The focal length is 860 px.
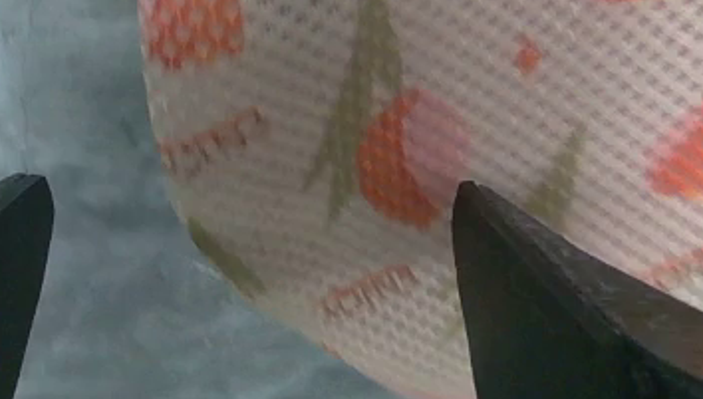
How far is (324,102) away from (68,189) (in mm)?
67

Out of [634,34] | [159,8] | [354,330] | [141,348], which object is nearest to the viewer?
[159,8]

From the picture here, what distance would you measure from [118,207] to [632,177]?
103 mm

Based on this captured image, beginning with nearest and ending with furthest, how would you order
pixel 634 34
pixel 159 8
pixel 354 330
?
pixel 159 8 < pixel 634 34 < pixel 354 330

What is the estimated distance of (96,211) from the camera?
180 mm

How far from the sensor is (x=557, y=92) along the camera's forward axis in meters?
0.148

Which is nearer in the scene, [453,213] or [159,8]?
[159,8]

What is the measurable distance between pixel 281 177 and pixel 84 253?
0.062m

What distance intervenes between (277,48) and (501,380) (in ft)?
0.191

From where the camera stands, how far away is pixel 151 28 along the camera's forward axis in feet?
0.416

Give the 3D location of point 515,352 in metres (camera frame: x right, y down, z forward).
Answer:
(0.021, 0.019, 0.116)

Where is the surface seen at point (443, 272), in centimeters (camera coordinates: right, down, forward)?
(1.7, 1.3, 16.2)

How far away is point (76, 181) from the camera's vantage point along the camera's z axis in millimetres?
176

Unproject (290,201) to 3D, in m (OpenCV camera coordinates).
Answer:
(-0.011, 0.000, 0.148)

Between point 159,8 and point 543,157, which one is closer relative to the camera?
point 159,8

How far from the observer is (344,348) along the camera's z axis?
0.169 m

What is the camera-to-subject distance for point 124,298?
0.192 m

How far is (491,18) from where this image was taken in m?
0.138

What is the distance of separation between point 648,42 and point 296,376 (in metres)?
0.116

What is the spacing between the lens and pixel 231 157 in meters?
0.141

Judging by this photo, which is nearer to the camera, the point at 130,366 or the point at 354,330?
the point at 354,330

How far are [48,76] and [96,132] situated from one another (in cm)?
1.5

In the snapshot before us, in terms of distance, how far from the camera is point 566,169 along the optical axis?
0.157m
